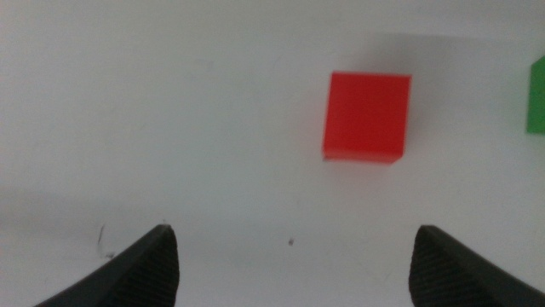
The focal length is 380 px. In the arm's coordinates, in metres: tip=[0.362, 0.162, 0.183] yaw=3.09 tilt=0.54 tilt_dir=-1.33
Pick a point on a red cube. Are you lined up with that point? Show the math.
Red cube: pixel (366, 115)
Going straight down, the gripper lands at: (321, 232)
Offset right in the image: about 0.032 m
Offset up in the image: about 0.075 m
Image right, in the arm's axes = (cos(yaw), sin(yaw)) = (cos(3.09), sin(3.09)) = (-0.999, 0.052)
Image up, in the arm's axes = (-sin(yaw), cos(yaw)) = (-0.052, -0.999)
Move = offset right * image right + offset up * image up = 0.032 * (-0.999, 0.052) + 0.075 * (-0.052, -0.999) = (-0.036, -0.073) m
Target = tip + move = (0.362, 0.162) + (-0.036, -0.073) = (0.326, 0.089) m
Distance to move = sqrt((-0.036)^2 + (-0.073)^2) = 0.081 m
Lined up (within 0.02 m)? 0.081 >= 0.02, so no
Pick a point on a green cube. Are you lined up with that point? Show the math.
Green cube: pixel (537, 96)
Going straight down, the gripper lands at: (321, 232)
Offset right in the image: about 0.149 m
Offset up in the image: about 0.094 m
Image right, in the arm's axes = (cos(yaw), sin(yaw)) = (cos(3.09), sin(3.09)) = (-0.999, 0.052)
Image up, in the arm's axes = (-sin(yaw), cos(yaw)) = (-0.052, -0.999)
Move = offset right * image right + offset up * image up = 0.149 * (-0.999, 0.052) + 0.094 * (-0.052, -0.999) = (-0.154, -0.086) m
Target = tip + move = (0.362, 0.162) + (-0.154, -0.086) = (0.208, 0.076) m
Distance to move = sqrt((-0.154)^2 + (-0.086)^2) = 0.176 m
Lined up (within 0.02 m)? 0.176 >= 0.02, so no
